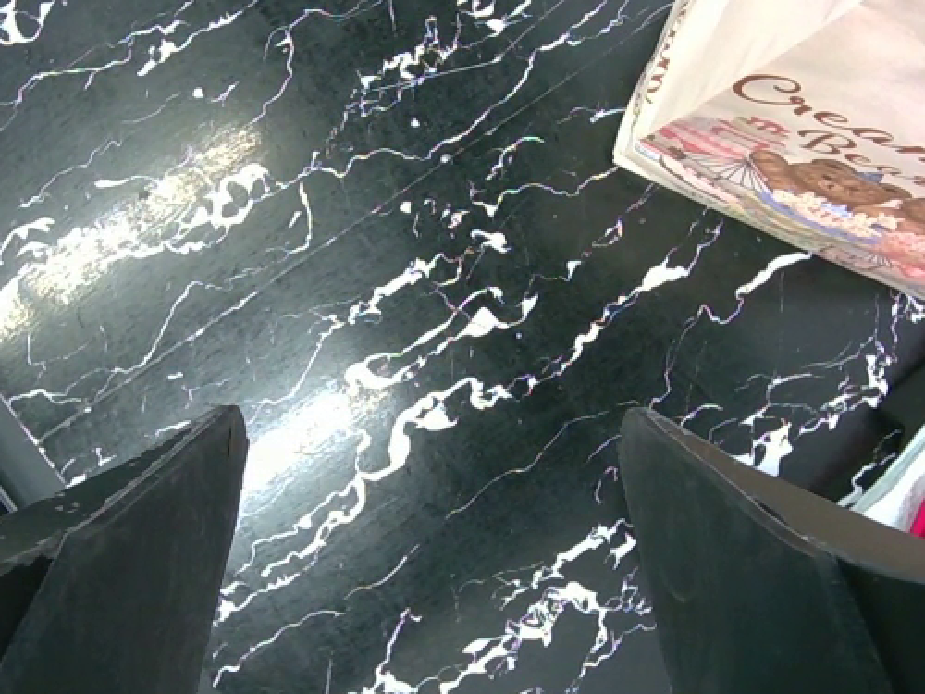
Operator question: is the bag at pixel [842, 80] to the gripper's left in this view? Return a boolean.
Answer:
False
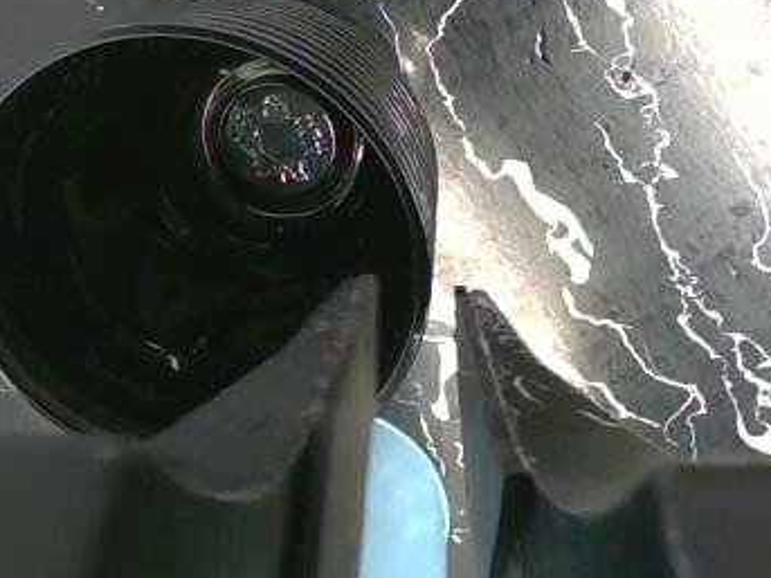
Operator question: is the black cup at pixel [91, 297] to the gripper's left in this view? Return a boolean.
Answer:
True
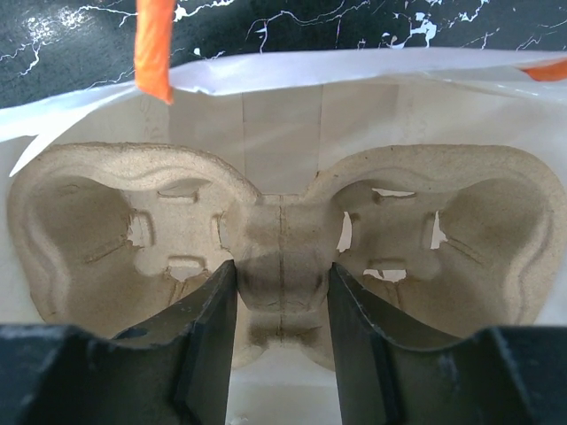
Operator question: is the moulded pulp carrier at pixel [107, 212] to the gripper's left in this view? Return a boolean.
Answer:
True
